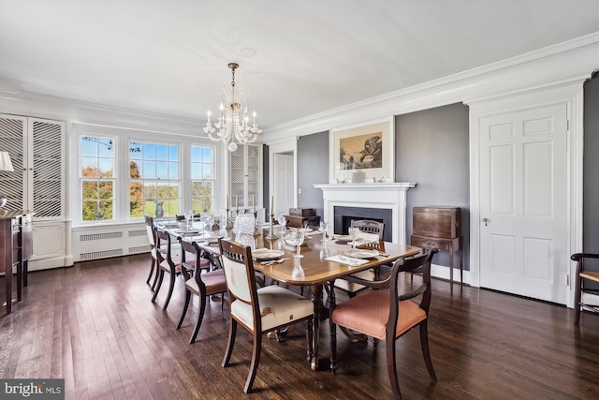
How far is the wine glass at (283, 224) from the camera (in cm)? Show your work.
Endpoints: (281, 214), (283, 236)
Real span ≈ 22.0 cm
Apparent span = √((283 - 281)² + (236 - 214)²) = 22 px
Focal length ≈ 290 px
Depth = focal length · real span / apparent span = 290 · 22.0 / 22 = 290.0 cm
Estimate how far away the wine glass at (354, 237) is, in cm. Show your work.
Endpoints: (354, 227), (354, 248)
Real span ≈ 17.6 cm
Apparent span = 248 - 227 = 21 px
Depth = focal length · real span / apparent span = 290 · 17.6 / 21 = 243.0 cm
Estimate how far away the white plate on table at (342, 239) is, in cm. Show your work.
Endpoints: (332, 239), (352, 240)
Real span ≈ 19.5 cm
Apparent span = √((352 - 332)² + (240 - 239)²) = 20 px
Depth = focal length · real span / apparent span = 290 · 19.5 / 20 = 282.8 cm
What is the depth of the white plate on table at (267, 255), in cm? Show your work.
Endpoints: (252, 255), (284, 254)
Real span ≈ 23.9 cm
Apparent span = √((284 - 252)² + (255 - 254)²) = 32 px
Depth = focal length · real span / apparent span = 290 · 23.9 / 32 = 216.6 cm
